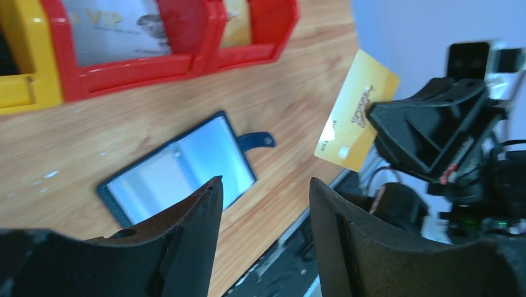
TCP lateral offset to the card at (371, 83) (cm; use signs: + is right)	+8
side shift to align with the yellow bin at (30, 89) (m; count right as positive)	-0.15
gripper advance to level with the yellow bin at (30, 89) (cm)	5
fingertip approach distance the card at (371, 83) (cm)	8
